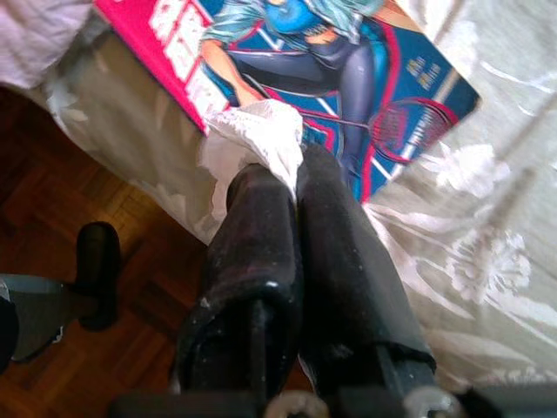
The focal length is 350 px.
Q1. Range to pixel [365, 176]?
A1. 23.0 cm

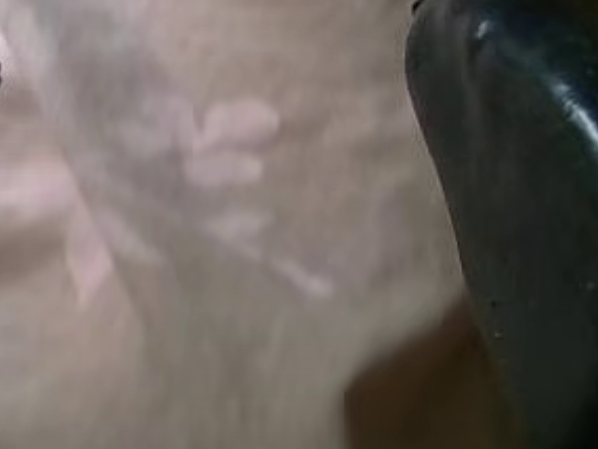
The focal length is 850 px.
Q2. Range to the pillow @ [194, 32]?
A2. 24.6 cm

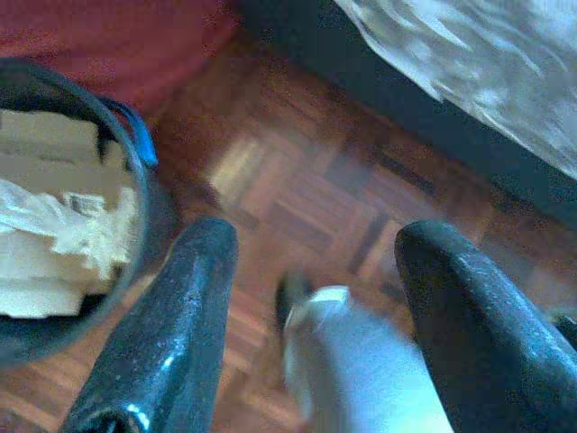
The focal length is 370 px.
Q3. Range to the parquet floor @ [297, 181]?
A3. 64.6 cm

